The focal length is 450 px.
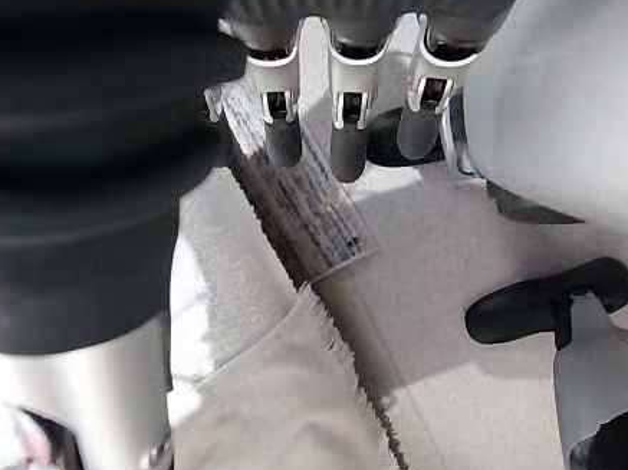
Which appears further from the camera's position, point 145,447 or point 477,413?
point 477,413

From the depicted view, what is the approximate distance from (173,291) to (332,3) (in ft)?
1.056

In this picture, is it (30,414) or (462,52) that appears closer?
(30,414)

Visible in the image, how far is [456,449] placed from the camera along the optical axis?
2.192 feet

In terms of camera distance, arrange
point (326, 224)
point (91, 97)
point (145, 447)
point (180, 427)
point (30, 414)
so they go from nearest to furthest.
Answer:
point (91, 97)
point (30, 414)
point (145, 447)
point (180, 427)
point (326, 224)

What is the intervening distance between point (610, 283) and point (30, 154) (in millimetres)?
685

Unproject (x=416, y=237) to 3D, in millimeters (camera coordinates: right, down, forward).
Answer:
(139, 6, 633)

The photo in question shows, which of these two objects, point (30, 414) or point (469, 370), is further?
point (469, 370)

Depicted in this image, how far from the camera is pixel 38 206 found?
6.5 centimetres

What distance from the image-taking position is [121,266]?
8.1cm

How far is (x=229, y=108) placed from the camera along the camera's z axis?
59.4 cm

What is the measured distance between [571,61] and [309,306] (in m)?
0.319

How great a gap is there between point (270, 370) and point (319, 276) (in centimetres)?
23.5

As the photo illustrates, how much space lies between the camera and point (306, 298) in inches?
18.69

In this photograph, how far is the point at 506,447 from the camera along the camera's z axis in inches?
26.52

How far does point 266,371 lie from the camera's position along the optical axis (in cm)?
40.8

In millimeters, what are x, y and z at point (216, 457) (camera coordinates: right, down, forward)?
(-86, 196, 379)

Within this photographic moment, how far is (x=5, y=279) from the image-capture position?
72 mm

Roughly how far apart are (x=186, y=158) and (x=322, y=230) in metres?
0.546

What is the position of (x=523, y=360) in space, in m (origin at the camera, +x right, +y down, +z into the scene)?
(0.301, 0.181, 0.660)

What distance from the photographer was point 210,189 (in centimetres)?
43.0

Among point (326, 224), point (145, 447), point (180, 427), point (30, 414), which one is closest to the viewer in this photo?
point (30, 414)

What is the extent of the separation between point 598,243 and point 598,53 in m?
0.542
